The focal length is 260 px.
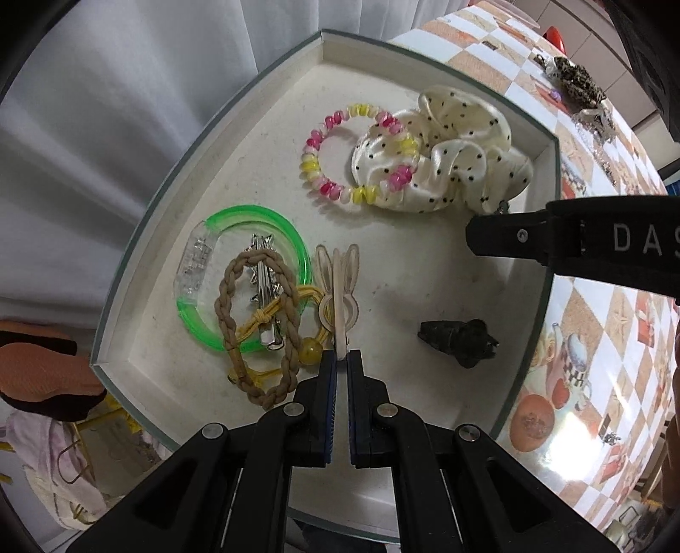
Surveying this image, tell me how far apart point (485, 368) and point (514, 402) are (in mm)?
33

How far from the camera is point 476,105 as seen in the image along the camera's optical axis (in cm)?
9.7

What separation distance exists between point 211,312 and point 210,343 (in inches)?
0.78

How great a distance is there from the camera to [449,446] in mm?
63

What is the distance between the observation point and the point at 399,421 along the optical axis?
0.228 feet

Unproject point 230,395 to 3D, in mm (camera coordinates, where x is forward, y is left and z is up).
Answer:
(129, 62, -58)

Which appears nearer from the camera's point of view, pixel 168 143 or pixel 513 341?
pixel 513 341

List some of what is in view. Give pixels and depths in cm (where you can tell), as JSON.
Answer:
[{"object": "green bangle", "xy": [251, 221]}, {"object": "rabbit-ear hair clip", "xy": [338, 289], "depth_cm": 13.2}, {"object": "tray", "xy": [548, 179], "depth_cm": 13.4}]

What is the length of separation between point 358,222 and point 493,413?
0.414 ft

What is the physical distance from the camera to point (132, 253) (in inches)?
4.23

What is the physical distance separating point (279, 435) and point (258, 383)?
60 mm

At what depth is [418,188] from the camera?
0.121 meters

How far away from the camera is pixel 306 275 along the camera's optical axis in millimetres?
128

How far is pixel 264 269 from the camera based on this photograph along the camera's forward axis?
123 millimetres

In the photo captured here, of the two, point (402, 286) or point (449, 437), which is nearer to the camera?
point (449, 437)

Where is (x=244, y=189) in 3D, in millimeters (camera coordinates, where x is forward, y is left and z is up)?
(144, 60, 61)

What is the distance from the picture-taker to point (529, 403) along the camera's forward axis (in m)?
0.136

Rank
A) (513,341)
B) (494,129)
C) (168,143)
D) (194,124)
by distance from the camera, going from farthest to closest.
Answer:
(194,124) → (168,143) → (513,341) → (494,129)
